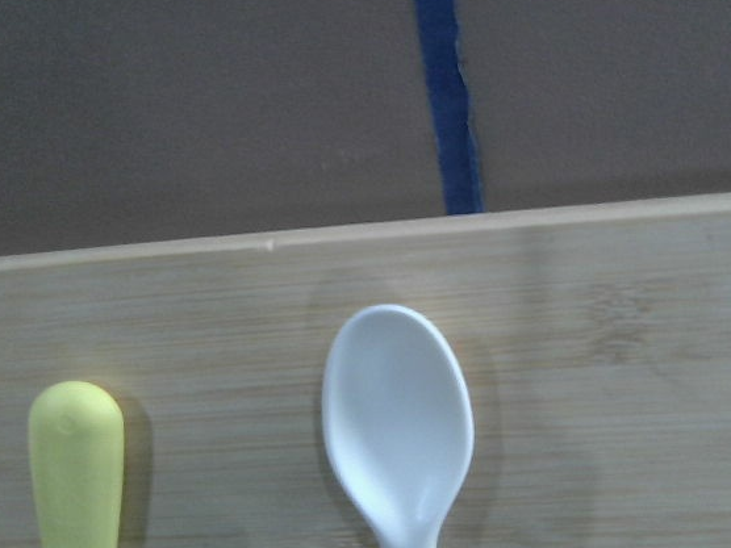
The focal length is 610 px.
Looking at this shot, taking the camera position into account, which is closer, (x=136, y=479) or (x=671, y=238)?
(x=671, y=238)

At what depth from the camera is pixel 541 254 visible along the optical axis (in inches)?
5.20

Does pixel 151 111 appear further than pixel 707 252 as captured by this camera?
Yes

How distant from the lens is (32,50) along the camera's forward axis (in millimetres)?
156

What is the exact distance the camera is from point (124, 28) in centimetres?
15.2

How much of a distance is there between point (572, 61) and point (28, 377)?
0.492 ft

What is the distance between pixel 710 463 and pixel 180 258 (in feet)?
0.424

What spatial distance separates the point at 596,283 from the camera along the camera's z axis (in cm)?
13.1

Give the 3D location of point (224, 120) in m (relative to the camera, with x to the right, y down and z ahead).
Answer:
(-0.035, -0.038, 0.153)

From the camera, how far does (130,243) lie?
159 mm

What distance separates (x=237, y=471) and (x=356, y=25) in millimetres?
111

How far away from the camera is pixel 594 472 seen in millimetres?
139

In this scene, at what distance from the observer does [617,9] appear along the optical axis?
0.139m

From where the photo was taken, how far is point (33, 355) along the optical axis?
0.489ft

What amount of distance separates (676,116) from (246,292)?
0.107 meters

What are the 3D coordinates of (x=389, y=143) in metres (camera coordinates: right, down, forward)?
(0.006, -0.032, 0.149)

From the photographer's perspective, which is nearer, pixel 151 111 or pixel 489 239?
pixel 489 239

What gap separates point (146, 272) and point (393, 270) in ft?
0.188

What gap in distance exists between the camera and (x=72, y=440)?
0.480 ft

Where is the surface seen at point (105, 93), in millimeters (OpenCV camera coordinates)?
(-65, -45, 155)

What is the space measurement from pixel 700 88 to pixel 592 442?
0.085 m
